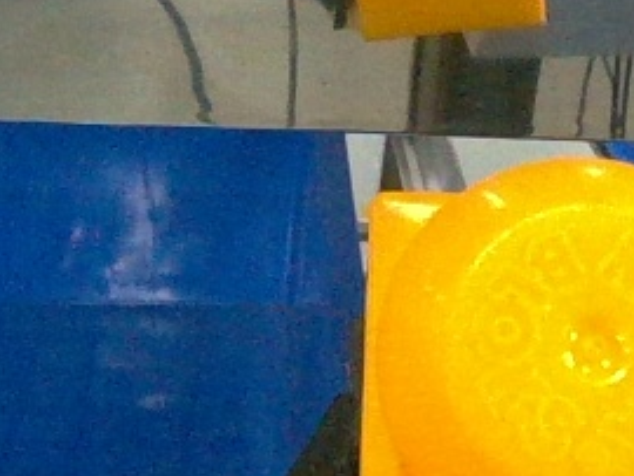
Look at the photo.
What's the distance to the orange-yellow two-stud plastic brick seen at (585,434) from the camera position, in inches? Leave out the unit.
2.4
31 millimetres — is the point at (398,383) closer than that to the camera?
No
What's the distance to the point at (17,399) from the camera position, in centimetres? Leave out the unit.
56.9
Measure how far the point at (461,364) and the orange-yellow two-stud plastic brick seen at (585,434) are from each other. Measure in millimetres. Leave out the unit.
10
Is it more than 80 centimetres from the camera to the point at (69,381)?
No
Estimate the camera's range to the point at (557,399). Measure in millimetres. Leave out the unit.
63
